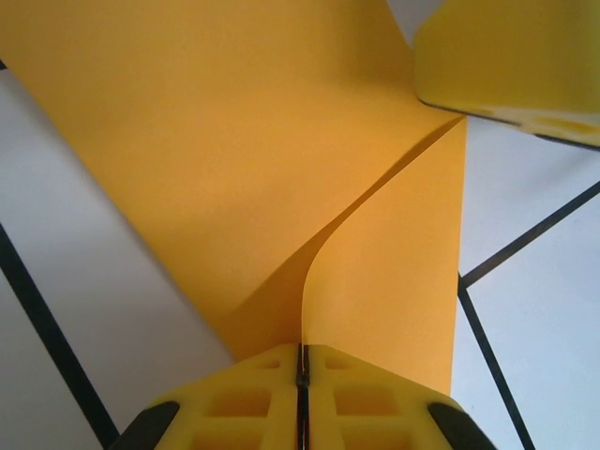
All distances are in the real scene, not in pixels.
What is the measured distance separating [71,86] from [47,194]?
0.93 inches

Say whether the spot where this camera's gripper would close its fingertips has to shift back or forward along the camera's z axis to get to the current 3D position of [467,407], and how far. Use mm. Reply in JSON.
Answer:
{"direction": "forward", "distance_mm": 19}

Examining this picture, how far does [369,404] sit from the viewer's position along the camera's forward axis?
0.07 metres

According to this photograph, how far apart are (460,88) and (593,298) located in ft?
0.38

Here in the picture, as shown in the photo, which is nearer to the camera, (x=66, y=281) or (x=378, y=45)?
(x=66, y=281)

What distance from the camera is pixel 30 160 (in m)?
0.08

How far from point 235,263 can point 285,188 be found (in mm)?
22

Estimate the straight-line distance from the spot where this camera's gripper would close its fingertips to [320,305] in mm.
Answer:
15

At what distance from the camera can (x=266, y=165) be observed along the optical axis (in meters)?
0.09

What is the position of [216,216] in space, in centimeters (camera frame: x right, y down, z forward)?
(-1.9, -0.3, 8.8)

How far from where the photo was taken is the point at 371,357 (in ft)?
0.32

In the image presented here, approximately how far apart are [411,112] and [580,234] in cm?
8.4

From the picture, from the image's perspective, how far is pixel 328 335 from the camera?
9.5cm

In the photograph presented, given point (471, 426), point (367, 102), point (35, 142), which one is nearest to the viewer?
point (471, 426)

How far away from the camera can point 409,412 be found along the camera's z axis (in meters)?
0.06

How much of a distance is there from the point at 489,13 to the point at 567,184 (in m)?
0.10

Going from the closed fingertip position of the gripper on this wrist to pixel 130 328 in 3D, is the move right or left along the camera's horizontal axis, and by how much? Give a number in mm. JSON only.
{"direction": "left", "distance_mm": 39}

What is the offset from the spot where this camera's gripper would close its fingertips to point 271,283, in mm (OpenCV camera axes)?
(-8, -20, -2)

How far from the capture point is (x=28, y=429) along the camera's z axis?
0.08 m

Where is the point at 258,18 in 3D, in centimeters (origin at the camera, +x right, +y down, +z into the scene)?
(-1.0, -5.2, 9.2)

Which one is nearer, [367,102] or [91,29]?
[91,29]

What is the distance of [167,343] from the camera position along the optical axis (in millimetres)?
85

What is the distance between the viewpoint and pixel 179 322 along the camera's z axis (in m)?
0.09

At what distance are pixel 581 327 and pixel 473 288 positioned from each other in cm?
5.2

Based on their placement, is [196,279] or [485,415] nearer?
[196,279]

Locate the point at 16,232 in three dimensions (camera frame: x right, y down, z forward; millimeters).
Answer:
(-59, 1, 77)

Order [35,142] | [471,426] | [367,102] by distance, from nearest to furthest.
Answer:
1. [471,426]
2. [35,142]
3. [367,102]
